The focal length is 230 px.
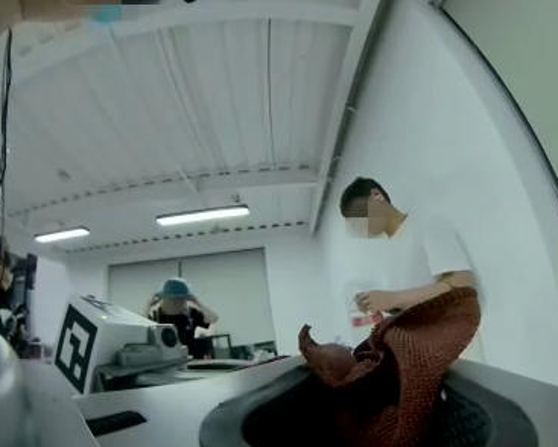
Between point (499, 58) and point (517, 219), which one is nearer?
point (517, 219)

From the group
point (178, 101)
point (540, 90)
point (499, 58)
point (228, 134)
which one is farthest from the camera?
point (228, 134)

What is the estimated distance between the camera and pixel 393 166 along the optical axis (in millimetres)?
1129

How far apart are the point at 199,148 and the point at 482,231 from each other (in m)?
2.48

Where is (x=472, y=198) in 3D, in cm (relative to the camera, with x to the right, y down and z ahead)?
(59.4, -9.4, 55.2)

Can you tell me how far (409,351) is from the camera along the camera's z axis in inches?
2.72

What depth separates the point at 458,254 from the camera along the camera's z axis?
607 mm

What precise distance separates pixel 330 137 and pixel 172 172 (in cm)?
181.5

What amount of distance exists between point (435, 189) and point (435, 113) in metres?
0.31

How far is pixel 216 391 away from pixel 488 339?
2.671 feet

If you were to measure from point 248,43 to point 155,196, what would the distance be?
6.746 ft

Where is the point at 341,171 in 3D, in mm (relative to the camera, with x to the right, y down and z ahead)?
(610, -545, 2276)

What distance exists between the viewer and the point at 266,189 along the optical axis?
289.1cm

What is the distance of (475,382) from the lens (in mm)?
49

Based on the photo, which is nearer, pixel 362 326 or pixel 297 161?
pixel 362 326

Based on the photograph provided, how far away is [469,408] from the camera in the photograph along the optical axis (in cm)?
4.2

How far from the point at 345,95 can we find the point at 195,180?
1937 millimetres

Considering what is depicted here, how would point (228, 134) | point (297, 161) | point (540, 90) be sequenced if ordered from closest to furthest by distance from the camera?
1. point (540, 90)
2. point (228, 134)
3. point (297, 161)

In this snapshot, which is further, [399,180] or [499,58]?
[399,180]

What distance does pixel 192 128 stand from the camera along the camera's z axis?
7.054 ft

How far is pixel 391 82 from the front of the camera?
3.548ft

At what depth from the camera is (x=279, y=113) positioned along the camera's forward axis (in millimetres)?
2023

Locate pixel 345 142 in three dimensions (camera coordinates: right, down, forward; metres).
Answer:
(0.591, -0.781, 2.064)
